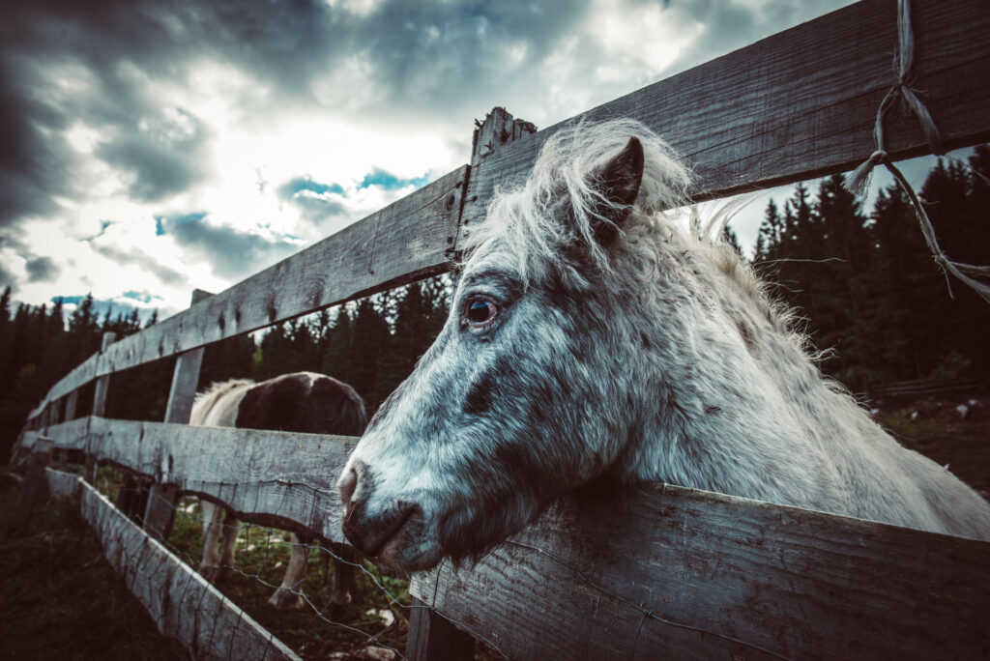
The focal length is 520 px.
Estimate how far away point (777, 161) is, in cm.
76.6
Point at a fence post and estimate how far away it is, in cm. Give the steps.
Pixel: (177, 416)
Edges: (156, 538), (201, 289)
Span in pixels = √((201 - 156)² + (538 - 289)²) = 253 px
Real span ≈ 110.0 cm
Depth = focal length × real span / span in pixels = 520 × 110.0 / 253 = 226.1 cm
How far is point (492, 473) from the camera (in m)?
0.793
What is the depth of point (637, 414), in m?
0.831
